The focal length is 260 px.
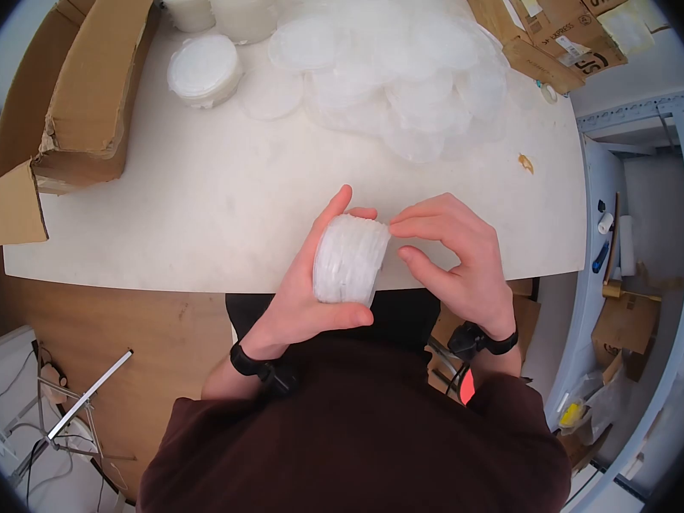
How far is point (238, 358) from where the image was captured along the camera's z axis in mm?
293

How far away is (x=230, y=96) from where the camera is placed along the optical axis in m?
0.270

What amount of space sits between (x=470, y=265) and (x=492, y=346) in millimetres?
156

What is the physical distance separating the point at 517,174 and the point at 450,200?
25.5 cm

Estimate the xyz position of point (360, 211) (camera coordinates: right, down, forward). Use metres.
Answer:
(0.019, -0.046, 0.266)

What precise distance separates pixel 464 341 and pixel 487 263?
0.128m

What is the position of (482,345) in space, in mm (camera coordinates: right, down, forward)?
(179, 114, 287)

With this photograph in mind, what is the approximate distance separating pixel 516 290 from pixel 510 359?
0.895m

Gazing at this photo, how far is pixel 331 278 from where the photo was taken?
8.56 inches

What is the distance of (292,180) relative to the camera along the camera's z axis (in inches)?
12.04

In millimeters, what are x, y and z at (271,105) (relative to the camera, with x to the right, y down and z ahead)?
(-88, -190, 283)

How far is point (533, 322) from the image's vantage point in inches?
42.07

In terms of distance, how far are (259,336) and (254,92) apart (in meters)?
0.300

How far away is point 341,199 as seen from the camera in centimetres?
24.5

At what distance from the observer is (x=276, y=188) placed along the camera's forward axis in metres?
0.305

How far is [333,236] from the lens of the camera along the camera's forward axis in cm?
22.0

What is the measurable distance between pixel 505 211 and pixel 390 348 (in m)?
0.316

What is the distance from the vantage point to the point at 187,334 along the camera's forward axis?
1023mm
